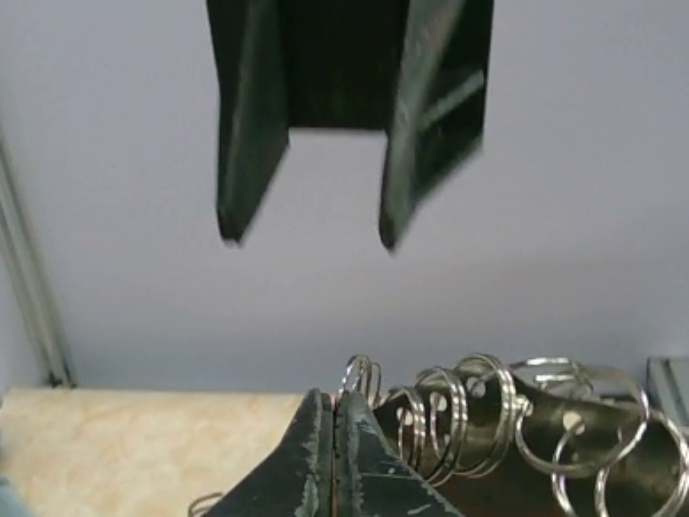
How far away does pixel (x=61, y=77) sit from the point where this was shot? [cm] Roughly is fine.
78 centimetres.
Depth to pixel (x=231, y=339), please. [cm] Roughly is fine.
84 centimetres.
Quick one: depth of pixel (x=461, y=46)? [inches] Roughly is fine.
9 inches.
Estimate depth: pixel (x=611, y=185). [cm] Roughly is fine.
68 centimetres.
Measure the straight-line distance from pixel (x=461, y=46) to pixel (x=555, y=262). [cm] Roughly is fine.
53 centimetres.
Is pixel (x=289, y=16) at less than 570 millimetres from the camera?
Yep.
